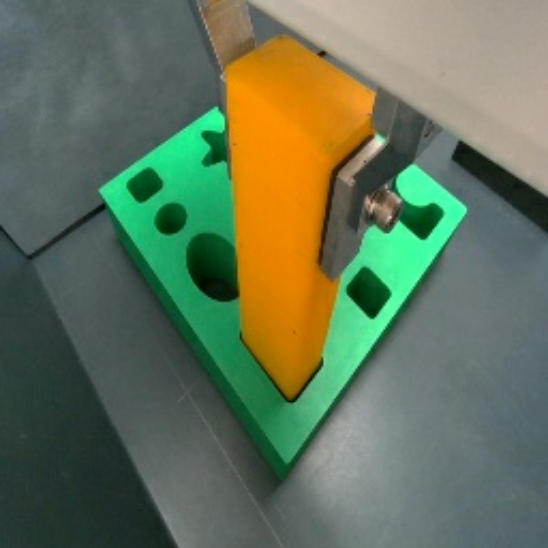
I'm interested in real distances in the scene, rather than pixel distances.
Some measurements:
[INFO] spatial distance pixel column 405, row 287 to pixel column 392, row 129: 7 inches
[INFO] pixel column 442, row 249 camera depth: 11 inches
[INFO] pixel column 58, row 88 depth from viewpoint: 12 inches
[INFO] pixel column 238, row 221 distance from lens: 6 inches
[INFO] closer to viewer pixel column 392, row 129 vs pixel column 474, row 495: pixel column 392, row 129
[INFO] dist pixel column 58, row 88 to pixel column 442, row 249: 14 inches
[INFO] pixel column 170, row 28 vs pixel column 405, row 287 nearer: pixel column 405, row 287
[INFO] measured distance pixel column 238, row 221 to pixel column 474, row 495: 9 inches
